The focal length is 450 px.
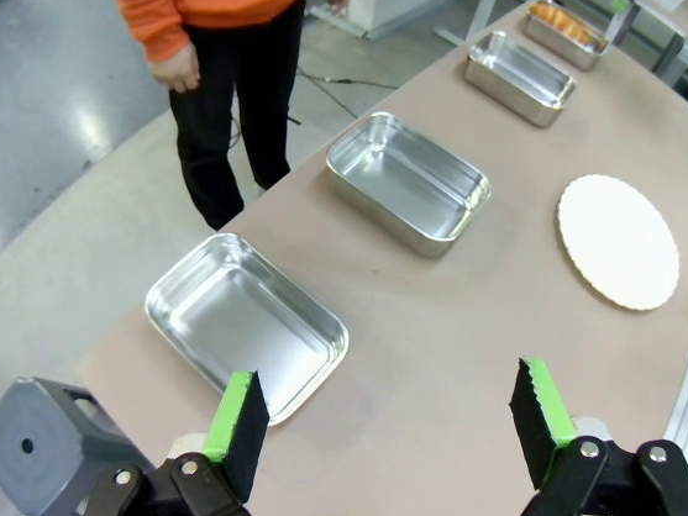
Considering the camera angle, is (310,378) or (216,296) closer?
(310,378)

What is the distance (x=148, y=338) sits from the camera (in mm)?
451

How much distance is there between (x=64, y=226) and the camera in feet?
4.949

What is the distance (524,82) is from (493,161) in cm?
23.1

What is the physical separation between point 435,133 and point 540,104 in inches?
7.03

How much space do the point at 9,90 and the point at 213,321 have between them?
237.2cm

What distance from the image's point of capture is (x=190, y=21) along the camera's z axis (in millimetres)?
722

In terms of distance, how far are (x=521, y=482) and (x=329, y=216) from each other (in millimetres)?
381

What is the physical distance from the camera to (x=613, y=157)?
659 mm

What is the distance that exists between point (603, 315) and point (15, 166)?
7.181 ft

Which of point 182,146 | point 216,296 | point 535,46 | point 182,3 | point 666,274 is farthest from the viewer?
point 182,146

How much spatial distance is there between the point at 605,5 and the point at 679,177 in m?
2.824

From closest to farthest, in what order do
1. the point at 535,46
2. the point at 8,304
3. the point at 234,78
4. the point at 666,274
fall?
the point at 666,274
the point at 535,46
the point at 234,78
the point at 8,304

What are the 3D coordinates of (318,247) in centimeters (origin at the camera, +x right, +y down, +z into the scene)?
(-3.0, -1.2, 52.4)

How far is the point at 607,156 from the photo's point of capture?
2.161 ft

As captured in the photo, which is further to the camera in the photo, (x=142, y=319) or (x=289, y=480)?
(x=142, y=319)

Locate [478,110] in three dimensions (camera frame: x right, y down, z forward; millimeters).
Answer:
(214, -236, 668)

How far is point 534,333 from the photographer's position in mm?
495

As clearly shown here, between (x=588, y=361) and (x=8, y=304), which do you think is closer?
(x=588, y=361)

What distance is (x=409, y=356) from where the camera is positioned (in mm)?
472

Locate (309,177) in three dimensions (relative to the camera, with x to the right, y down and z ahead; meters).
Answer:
(-0.045, -0.104, 0.569)

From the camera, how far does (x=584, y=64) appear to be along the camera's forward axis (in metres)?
0.753

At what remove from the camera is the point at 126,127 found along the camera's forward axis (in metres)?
1.748
